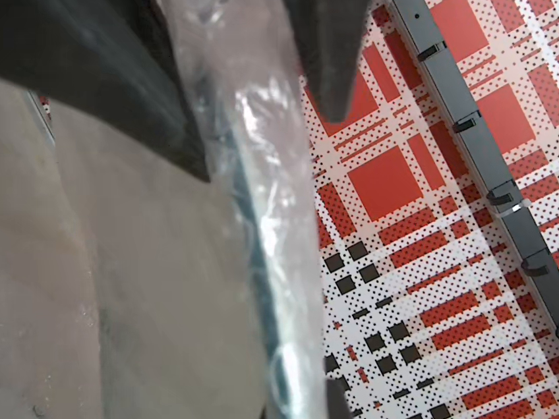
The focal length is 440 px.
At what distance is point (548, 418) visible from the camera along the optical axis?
57.9 centimetres

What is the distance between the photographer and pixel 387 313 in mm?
594

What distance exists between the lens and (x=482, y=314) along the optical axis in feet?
1.88

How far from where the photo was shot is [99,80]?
5.9 centimetres

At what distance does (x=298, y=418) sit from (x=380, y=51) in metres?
0.53

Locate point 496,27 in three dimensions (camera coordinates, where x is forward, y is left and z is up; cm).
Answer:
(50.5, -25.8, 20.3)

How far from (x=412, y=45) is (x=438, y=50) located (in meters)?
0.03

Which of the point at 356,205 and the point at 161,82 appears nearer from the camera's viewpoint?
the point at 161,82

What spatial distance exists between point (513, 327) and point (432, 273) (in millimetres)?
116

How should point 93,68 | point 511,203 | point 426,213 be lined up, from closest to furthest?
point 93,68 < point 511,203 < point 426,213

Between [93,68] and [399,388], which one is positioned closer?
[93,68]

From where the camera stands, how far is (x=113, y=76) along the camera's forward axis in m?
0.06

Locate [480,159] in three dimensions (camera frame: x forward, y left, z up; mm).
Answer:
(500, -230, 55)

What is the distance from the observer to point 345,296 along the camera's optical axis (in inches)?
23.61

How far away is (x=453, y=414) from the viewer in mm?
601

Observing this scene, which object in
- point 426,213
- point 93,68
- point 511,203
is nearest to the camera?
point 93,68

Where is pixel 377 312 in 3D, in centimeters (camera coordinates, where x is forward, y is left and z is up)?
(59.6, -13.0, -12.4)

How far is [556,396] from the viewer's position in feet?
1.88

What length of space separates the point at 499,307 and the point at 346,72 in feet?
1.87

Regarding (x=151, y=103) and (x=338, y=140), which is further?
(x=338, y=140)

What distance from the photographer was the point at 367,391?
617 millimetres

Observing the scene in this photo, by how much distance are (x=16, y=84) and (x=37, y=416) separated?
0.41 metres

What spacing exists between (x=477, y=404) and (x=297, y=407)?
0.62 meters
